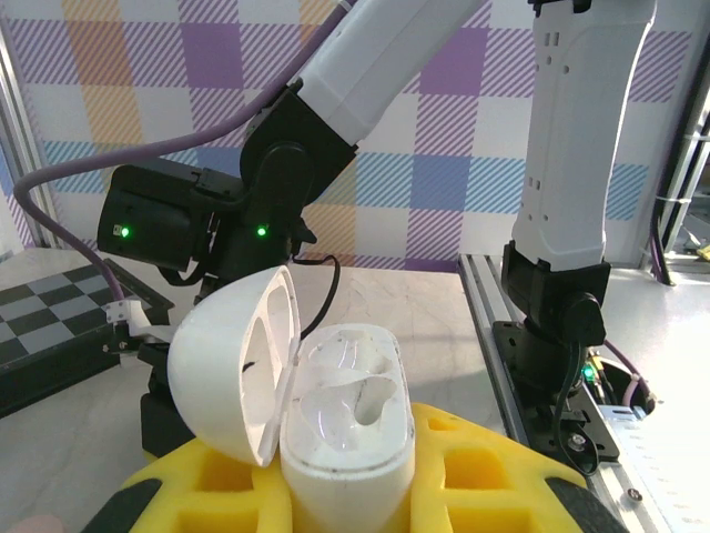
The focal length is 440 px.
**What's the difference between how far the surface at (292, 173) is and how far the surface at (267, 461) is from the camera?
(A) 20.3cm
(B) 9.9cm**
(A)

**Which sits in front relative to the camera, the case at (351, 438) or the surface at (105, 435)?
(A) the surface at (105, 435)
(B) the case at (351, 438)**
(B)

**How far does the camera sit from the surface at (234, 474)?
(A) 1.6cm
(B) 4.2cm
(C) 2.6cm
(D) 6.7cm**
(D)

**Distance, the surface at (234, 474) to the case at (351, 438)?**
2.1cm

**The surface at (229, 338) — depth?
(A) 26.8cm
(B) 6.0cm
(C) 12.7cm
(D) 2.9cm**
(B)

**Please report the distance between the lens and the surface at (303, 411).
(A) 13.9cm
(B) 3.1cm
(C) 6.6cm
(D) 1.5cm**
(C)

